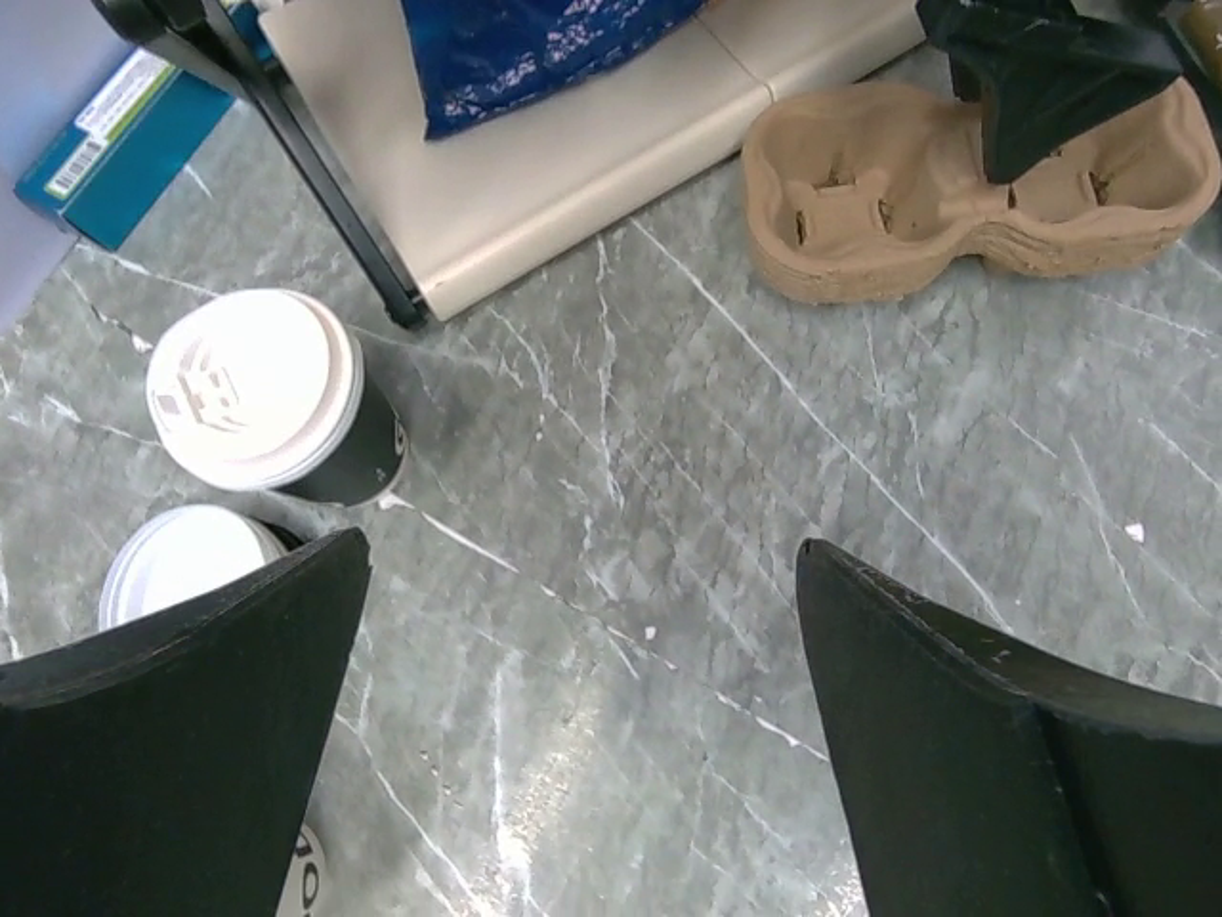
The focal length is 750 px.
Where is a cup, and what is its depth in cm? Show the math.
Location: (264, 402)
Opposite edges: (266, 487), (292, 292)
Size in pixels = sqrt((292 - 266)^2 + (487 - 292)^2) = 197 px
Physical size ≈ 8.3 cm
Depth = focal length * physical size / size in pixels = 750 * 8.3 / 197 = 31.6 cm
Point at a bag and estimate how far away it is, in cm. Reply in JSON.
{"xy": [489, 56], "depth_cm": 42.3}
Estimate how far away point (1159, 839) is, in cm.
5.5
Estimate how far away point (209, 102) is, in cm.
49.2
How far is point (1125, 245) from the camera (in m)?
0.342
